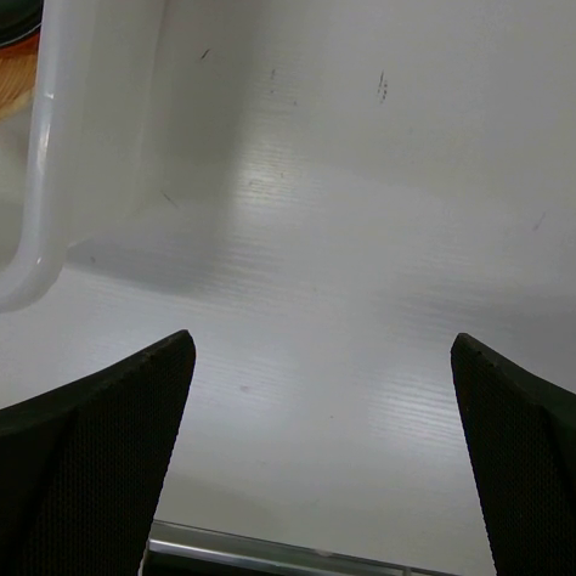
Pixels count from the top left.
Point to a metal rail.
(257, 555)

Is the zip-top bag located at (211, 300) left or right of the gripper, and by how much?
I can't tell, because I don't see any zip-top bag.

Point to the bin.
(38, 175)

